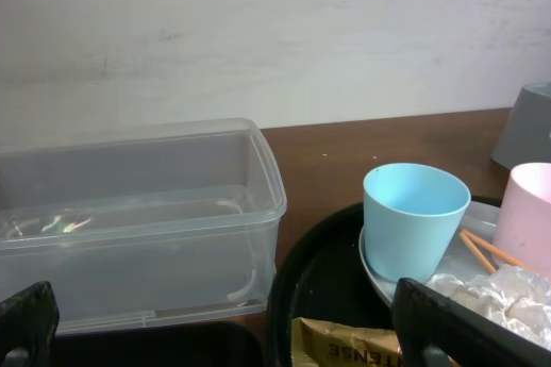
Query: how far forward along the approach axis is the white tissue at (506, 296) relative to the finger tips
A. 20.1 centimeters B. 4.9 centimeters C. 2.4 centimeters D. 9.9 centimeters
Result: D
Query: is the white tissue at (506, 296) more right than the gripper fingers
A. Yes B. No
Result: A
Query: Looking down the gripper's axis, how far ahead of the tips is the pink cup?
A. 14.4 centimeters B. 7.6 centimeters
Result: A
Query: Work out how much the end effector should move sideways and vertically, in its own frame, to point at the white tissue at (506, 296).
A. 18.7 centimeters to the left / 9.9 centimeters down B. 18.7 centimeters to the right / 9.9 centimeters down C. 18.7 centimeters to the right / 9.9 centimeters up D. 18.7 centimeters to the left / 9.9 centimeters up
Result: B
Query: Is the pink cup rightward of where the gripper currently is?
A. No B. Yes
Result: B
